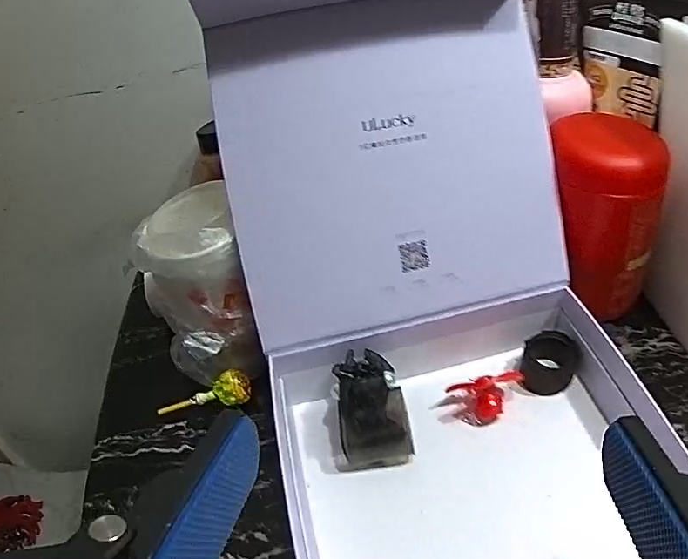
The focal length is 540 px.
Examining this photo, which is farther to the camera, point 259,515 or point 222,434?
point 259,515

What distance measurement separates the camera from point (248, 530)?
0.319 metres

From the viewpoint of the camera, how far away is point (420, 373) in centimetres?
39.2

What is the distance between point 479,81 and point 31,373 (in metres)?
0.708

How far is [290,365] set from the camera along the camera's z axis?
0.365 m

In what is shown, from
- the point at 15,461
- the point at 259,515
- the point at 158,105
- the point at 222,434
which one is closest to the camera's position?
the point at 222,434

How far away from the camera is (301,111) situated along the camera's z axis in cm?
33.4

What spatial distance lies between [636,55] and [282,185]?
309 millimetres

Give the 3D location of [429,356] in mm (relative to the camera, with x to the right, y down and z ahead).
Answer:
(62, 56, 383)

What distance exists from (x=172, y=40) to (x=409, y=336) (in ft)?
1.143

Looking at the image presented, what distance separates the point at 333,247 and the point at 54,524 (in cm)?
62.0

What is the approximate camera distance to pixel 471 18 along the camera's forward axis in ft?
1.085

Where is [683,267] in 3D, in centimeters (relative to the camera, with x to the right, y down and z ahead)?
(26.1, -0.9, 35.5)

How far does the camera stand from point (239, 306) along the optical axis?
1.244 ft

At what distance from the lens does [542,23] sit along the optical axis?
0.370m

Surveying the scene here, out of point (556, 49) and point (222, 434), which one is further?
point (556, 49)

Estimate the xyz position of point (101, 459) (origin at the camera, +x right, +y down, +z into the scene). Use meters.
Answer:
(-0.197, 0.140, 0.377)

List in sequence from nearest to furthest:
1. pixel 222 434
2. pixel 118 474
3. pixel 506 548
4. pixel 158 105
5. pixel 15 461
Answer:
1. pixel 222 434
2. pixel 506 548
3. pixel 118 474
4. pixel 158 105
5. pixel 15 461

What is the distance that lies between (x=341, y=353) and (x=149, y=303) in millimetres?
205

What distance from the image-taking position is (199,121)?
1.646ft

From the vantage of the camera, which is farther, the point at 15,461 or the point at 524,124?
the point at 15,461

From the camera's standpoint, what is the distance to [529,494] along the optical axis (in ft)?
1.001

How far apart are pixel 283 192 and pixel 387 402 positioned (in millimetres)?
149
